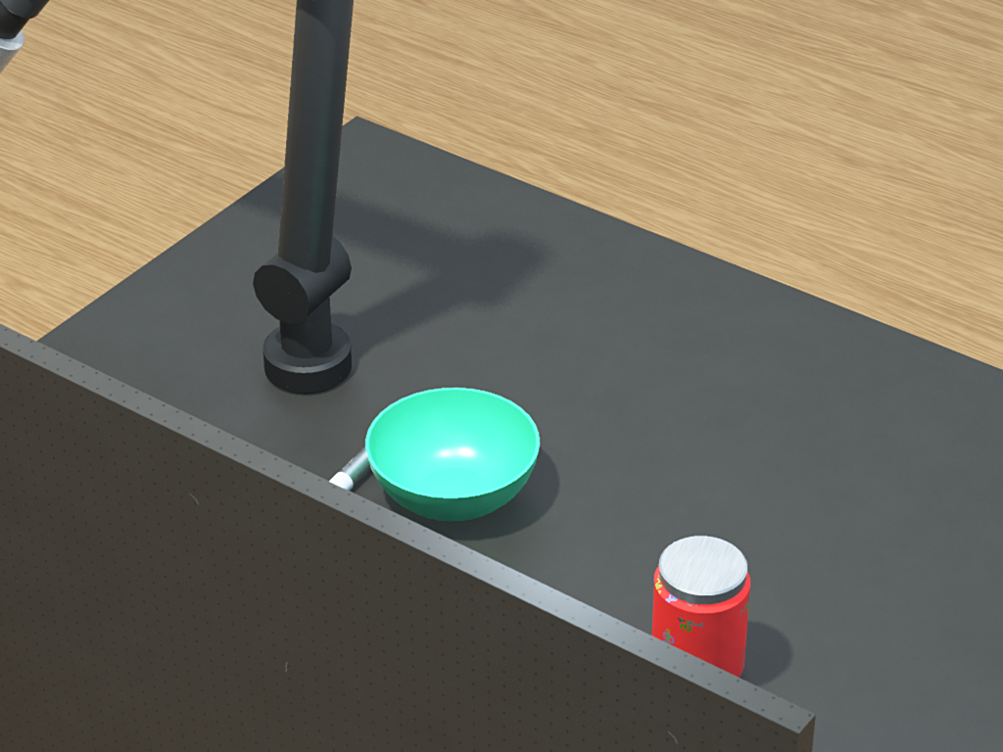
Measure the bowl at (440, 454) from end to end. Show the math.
Real size ≈ 16.7 cm
Edges: (367, 454), (537, 454)
Size in pixels = 537 - 367 = 170 px
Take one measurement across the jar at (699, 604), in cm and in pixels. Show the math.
Real size ≈ 8.4 cm
Edges: (653, 601), (747, 608)
Size in pixels = √((747 - 653)² + (608 - 601)²) = 94 px
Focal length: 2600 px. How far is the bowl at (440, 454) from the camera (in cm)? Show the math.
Depth = focal length · real size / size in pixels = 2600 · 16.7 / 170 = 255.4 cm
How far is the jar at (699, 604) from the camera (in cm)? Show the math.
Depth = focal length · real size / size in pixels = 2600 · 8.4 / 94 = 232.3 cm
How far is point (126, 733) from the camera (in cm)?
204.8
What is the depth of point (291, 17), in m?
4.798
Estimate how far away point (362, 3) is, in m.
4.837
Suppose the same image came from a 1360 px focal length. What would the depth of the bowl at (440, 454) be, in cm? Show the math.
Depth = focal length · real size / size in pixels = 1360 · 16.7 / 170 = 133.6 cm
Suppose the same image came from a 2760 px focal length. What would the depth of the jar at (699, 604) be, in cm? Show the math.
Depth = focal length · real size / size in pixels = 2760 · 8.4 / 94 = 246.6 cm
